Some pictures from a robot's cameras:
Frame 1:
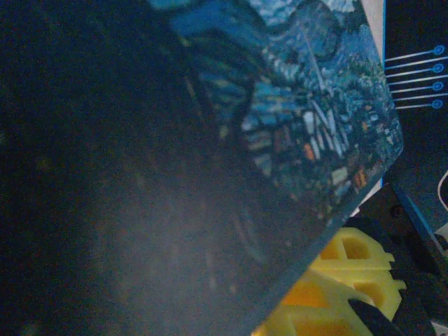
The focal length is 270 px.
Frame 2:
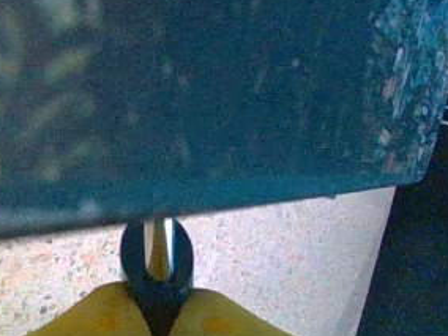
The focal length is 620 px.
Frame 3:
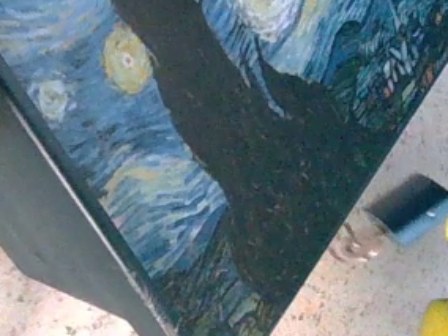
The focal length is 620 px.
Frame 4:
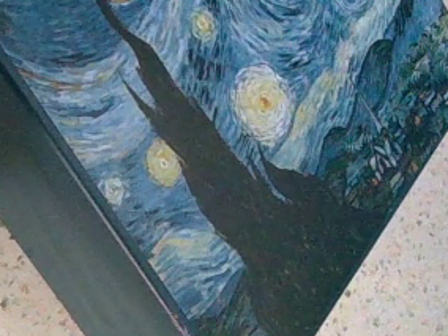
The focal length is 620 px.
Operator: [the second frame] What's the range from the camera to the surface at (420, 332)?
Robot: 72.3 centimetres or so.
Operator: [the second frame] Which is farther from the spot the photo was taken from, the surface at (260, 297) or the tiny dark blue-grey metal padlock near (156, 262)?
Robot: The surface at (260, 297), it's more distant.
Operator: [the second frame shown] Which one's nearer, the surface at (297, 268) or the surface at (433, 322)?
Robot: Pretty sure it's the surface at (297, 268).
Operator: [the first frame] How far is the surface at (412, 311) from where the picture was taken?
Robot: Looks like 9.7 centimetres.
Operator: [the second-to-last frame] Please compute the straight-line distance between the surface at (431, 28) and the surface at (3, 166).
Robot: Around 12.5 centimetres.
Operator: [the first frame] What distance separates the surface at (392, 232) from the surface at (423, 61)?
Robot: roughly 61.6 centimetres
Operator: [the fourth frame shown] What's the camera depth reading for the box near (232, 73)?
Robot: About 17.1 centimetres.
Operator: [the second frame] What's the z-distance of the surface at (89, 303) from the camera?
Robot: Roughly 8.6 centimetres.
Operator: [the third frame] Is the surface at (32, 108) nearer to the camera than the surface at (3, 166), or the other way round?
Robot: The surface at (32, 108).
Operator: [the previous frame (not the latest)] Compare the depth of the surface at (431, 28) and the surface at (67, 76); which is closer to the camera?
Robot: The surface at (67, 76) is closer.
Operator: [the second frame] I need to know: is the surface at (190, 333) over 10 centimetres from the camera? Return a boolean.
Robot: False
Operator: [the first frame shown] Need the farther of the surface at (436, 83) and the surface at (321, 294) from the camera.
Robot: The surface at (436, 83), I'd say.
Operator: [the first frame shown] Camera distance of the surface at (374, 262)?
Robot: Around 10.9 centimetres.
